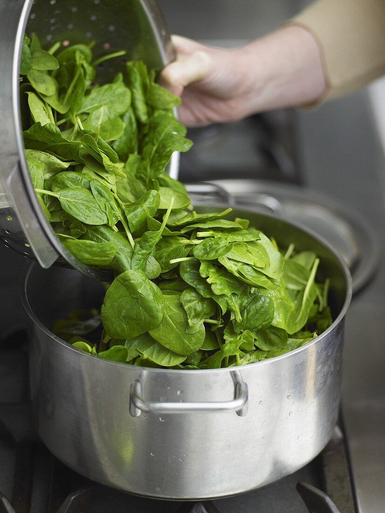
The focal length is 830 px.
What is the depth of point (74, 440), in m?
0.67
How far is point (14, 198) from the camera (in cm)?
57.4
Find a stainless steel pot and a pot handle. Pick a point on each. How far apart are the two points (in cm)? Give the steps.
Stainless steel pot: pixel (184, 403), depth ≈ 59.8 cm
Pot handle: pixel (190, 406), depth ≈ 59.5 cm
Difference in the image plane ≈ 0.5 cm
Depth difference = 59.8 - 59.5 = 0.3 cm
Straight-line distance = √(difference in the image plane² + depth difference²) = √(0.5² + 0.3²) = 0.6 cm
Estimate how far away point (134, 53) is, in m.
0.83
